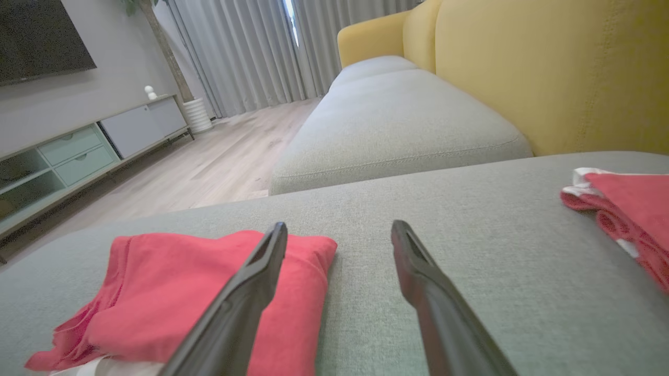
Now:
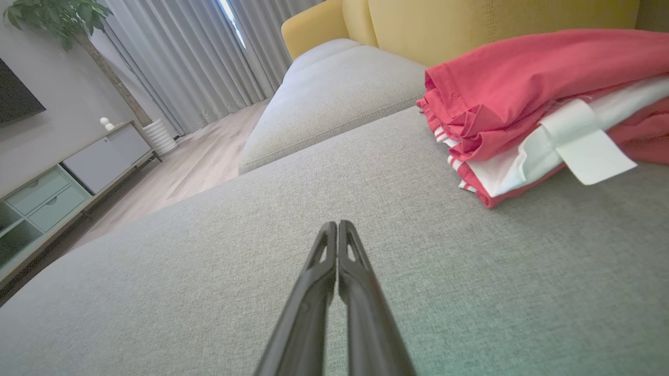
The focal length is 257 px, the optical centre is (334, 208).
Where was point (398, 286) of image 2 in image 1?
out of view
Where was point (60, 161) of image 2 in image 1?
[98, 120]
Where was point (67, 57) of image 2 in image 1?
[128, 21]
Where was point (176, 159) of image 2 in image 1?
[208, 140]
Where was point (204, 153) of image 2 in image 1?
[235, 141]
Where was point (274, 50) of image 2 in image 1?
[325, 53]
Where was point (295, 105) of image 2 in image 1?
[344, 123]
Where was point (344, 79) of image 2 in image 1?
[402, 106]
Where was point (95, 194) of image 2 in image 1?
[123, 158]
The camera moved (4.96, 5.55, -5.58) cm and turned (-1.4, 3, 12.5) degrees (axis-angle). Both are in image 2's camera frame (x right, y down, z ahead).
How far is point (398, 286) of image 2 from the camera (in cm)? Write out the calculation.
Same point in image 1: out of view, so can't triangulate
Estimated depth ~ 15.7 cm
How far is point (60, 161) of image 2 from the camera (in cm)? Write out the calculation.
Same point in image 1: (98, 120)
Lens distortion: too large to triangulate
Estimated depth ~ 176.7 cm
